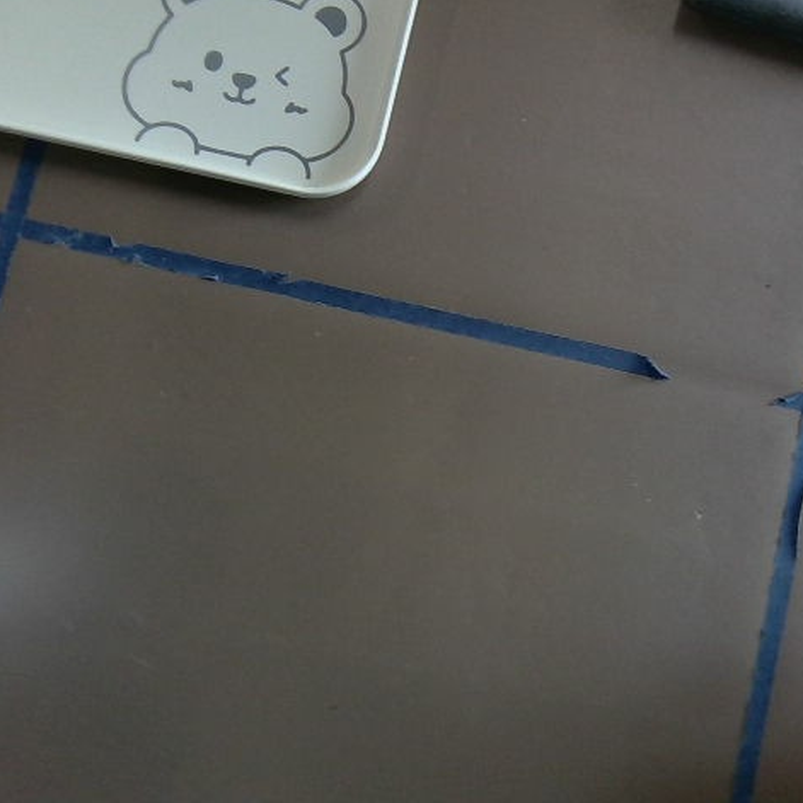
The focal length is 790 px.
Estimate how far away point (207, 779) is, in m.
0.351
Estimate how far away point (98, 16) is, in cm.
38.5
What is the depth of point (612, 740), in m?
0.361
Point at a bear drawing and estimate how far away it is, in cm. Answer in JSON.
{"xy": [239, 77], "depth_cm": 38.5}
